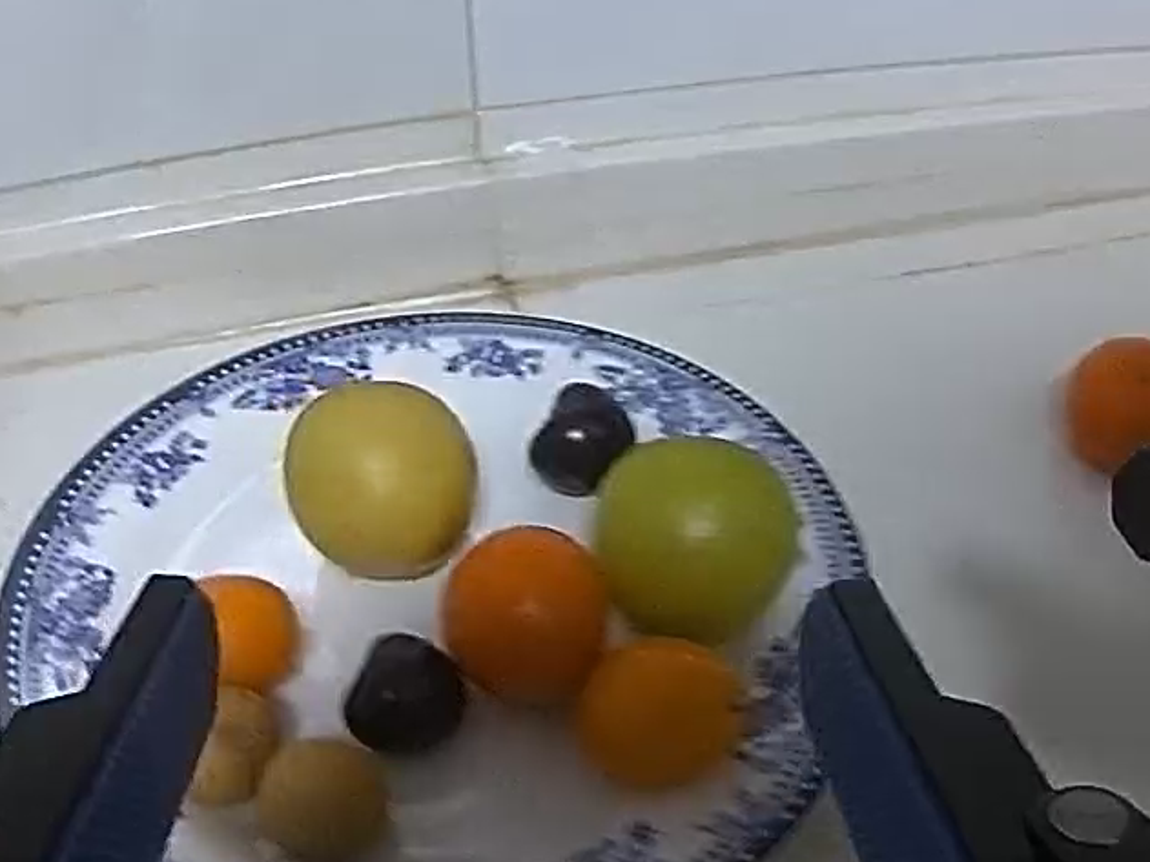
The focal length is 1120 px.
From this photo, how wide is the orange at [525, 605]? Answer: roughly 36 mm
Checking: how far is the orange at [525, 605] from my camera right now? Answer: roughly 233 mm
